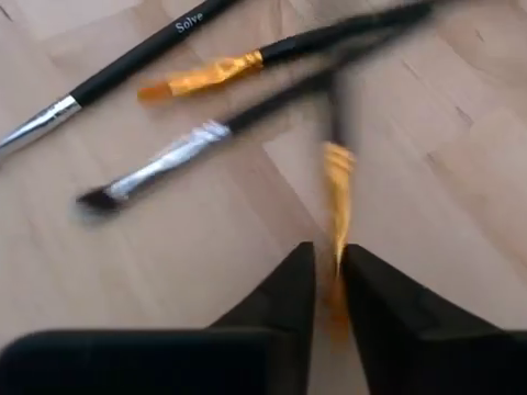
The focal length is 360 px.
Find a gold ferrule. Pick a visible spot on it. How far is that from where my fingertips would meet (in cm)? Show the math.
Where the fingertips would meet: pixel (331, 262), depth ≈ 11.0 cm
Gold ferrule: pixel (231, 67), depth ≈ 11.7 cm
Ahead = object depth − fingertip depth = 11.7 − 11.0 = 0.7 cm
Right of the fingertips ≈ -3.2 cm
Down from the fingertips ≈ -6.3 cm
Straight-line distance = √(ahead² + right² + down²) = √(0.7² + (-3.2)² + (-6.3)²) = 7.1 cm
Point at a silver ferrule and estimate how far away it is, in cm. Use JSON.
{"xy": [57, 113], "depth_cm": 10.7}
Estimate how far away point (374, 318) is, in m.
0.074
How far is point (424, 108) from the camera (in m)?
0.124
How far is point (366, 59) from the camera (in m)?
0.127
